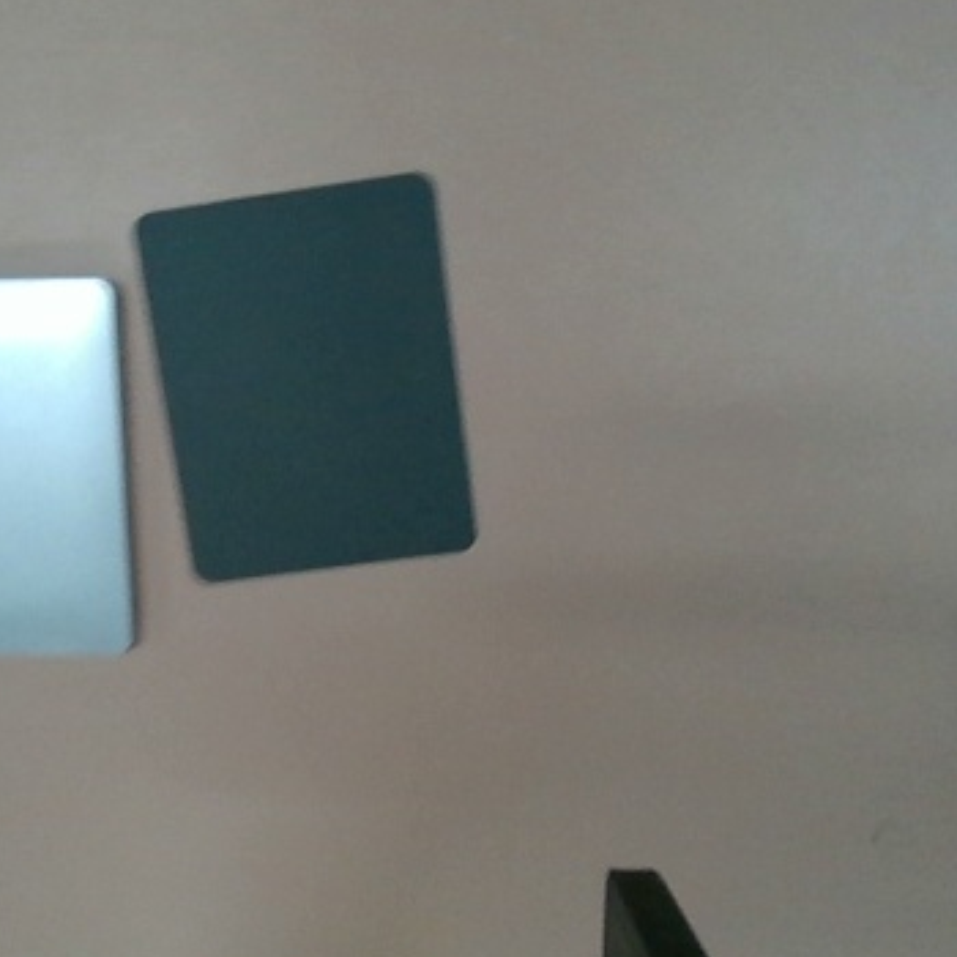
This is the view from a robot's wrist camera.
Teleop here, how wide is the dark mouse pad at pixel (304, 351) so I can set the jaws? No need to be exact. Roughly 16 cm
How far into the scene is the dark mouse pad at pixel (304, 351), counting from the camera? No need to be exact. Roughly 58 cm
